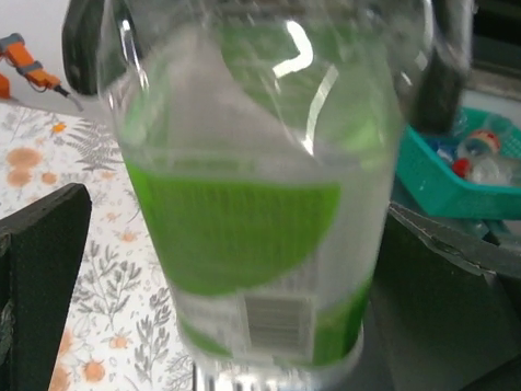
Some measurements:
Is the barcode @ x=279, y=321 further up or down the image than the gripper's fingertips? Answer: down
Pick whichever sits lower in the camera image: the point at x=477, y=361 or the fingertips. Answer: the point at x=477, y=361
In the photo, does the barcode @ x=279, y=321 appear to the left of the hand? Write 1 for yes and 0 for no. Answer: 0
